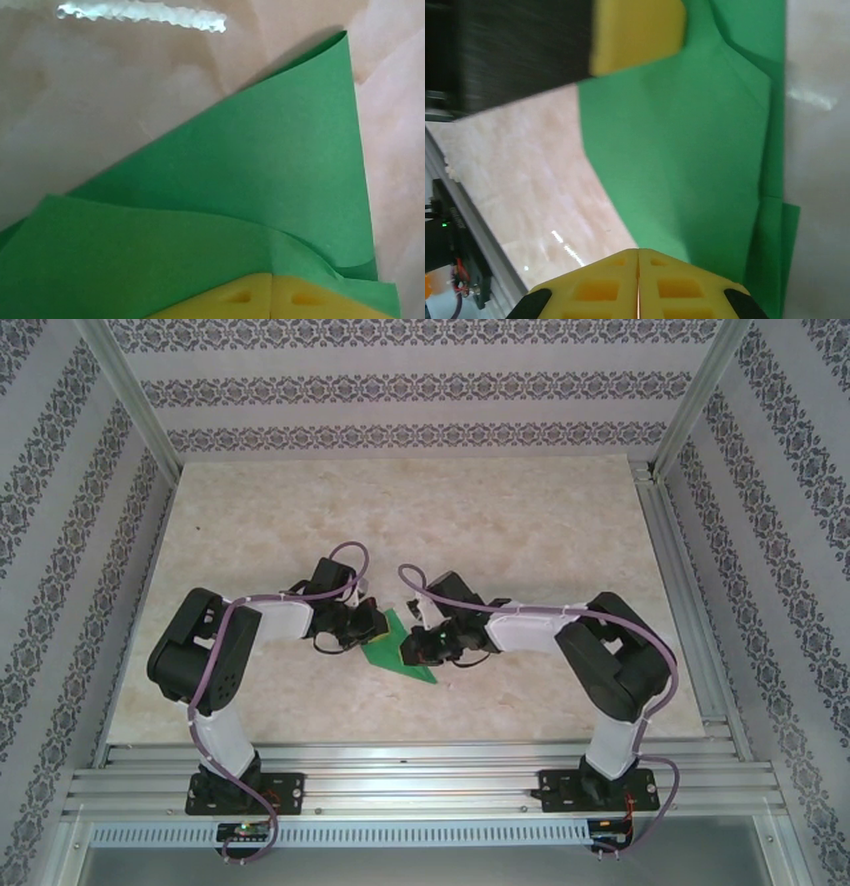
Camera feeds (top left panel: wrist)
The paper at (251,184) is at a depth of 3.1 in.
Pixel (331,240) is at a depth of 3.9 in.
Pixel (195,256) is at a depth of 3.0 in.
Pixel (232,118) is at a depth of 2.8 in.
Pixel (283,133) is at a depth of 3.1 in.
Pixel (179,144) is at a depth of 2.7 in.
